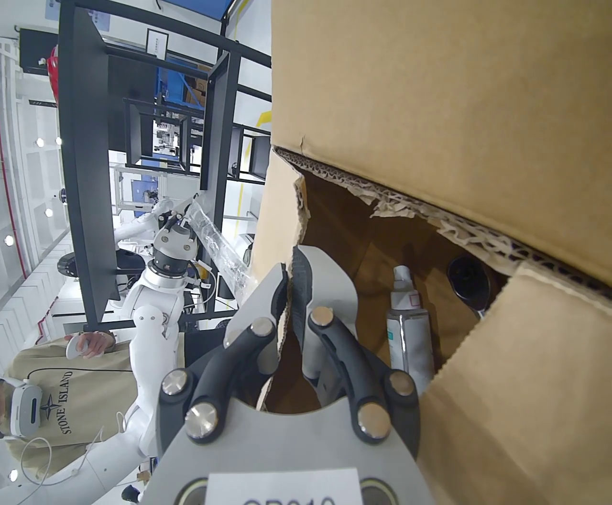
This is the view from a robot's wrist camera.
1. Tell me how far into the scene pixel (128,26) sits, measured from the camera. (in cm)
241.7 centimetres
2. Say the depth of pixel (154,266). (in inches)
16.4 inches
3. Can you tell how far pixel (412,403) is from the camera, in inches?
2.4 inches
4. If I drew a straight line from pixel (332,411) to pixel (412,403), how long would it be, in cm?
2.2 centimetres
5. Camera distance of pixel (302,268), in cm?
10.2 centimetres
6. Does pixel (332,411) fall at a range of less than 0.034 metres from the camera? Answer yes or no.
no
